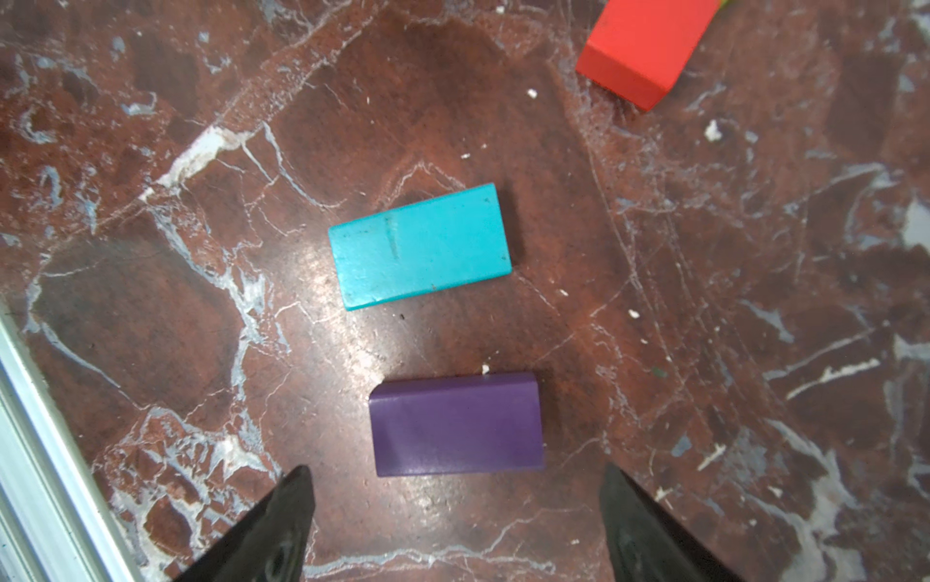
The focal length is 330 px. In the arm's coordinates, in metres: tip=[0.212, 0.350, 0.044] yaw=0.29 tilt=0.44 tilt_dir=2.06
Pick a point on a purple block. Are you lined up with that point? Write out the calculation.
Purple block: pixel (454, 425)
Where the gripper would land: (462, 445)
Gap right in the picture ≈ -0.003 m
Gap up in the picture ≈ 0.007 m
Picture right, in the arm's axes = (cos(yaw), sin(yaw)) = (cos(0.29), sin(0.29)) = (0.958, 0.286)
Picture up, in the arm's axes = (-sin(yaw), cos(yaw)) = (-0.286, 0.958)
Move = gap right * picture right + gap up * picture up = -0.003 * (0.958, 0.286) + 0.007 * (-0.286, 0.958) = (-0.005, 0.006) m
Goal = tip + move = (0.212, 0.350) + (-0.005, 0.006) = (0.207, 0.356) m
Length of the move = sqrt((-0.005)^2 + 0.006^2) = 0.008 m
Lined up (within 0.02 m)? 0.008 < 0.02, so yes
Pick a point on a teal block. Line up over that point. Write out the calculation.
Teal block: pixel (420, 245)
Where the gripper would land: (462, 445)
Gap right in the picture ≈ -0.015 m
Gap up in the picture ≈ 0.065 m
Picture right, in the arm's axes = (cos(yaw), sin(yaw)) = (cos(0.29), sin(0.29)) = (0.958, 0.286)
Picture up, in the arm's axes = (-sin(yaw), cos(yaw)) = (-0.286, 0.958)
Move = gap right * picture right + gap up * picture up = -0.015 * (0.958, 0.286) + 0.065 * (-0.286, 0.958) = (-0.033, 0.058) m
Goal = tip + move = (0.212, 0.350) + (-0.033, 0.058) = (0.179, 0.408) m
Length of the move = sqrt((-0.033)^2 + 0.058^2) = 0.067 m
Already lined up (within 0.02 m)? 0.067 >= 0.02, so no
